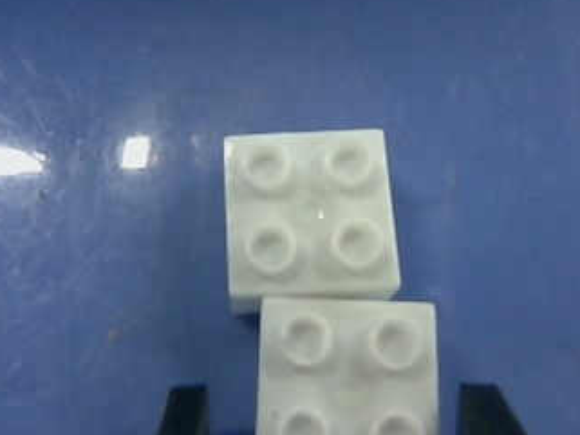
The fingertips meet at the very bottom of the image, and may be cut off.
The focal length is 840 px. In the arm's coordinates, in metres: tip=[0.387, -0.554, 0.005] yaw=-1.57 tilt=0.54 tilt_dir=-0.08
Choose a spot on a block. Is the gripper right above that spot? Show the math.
Block: at (349, 403)
Where the gripper would land: (332, 433)
Gap right in the image: about 0.001 m
Gap up in the image: about 0.004 m
Image right, in the arm's axes = (cos(yaw), sin(yaw)) = (cos(-1.57), sin(-1.57)) = (0.001, -1.000)
Image up, in the arm's axes = (-sin(yaw), cos(yaw)) = (1.000, 0.001)
Move = gap right * image right + gap up * image up = 0.001 * (0.001, -1.000) + 0.004 * (1.000, 0.001) = (0.004, -0.001) m
Goal = tip + move = (0.387, -0.554) + (0.004, -0.001) = (0.391, -0.555) m
Length of the move = sqrt(0.004^2 + (-0.001)^2) = 0.004 m
Lined up (within 0.02 m)? 0.004 < 0.02, so yes
